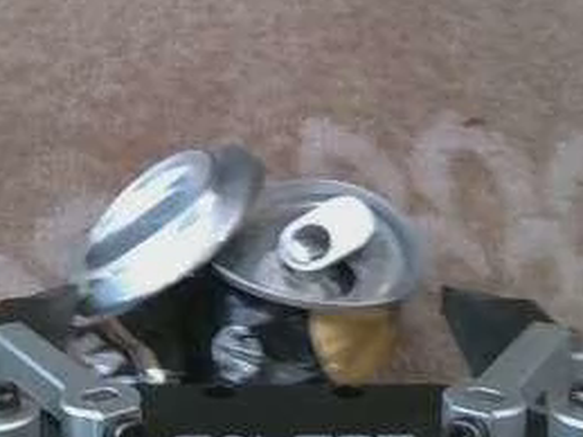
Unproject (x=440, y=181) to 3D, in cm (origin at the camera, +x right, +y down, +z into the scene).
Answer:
(4.9, -1.3, 30.2)

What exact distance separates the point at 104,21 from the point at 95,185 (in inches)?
4.04

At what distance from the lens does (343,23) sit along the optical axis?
0.37 metres

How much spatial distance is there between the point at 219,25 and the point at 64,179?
0.11 m

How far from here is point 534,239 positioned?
28.5cm

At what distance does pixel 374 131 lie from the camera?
0.32m

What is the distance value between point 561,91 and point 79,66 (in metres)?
0.19

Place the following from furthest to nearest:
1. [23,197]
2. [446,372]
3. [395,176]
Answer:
1. [395,176]
2. [23,197]
3. [446,372]

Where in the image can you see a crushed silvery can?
(253,246)

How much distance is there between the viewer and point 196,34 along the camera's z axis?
1.172ft

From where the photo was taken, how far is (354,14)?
377 millimetres

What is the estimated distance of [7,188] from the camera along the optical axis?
0.28m

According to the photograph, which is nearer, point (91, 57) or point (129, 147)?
point (129, 147)

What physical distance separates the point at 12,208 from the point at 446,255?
0.14 meters

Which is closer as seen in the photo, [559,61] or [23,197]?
[23,197]

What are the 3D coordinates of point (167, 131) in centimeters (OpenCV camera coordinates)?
(-4.4, -3.1, 31.0)

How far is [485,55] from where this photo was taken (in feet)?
1.18

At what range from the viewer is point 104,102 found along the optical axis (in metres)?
0.32
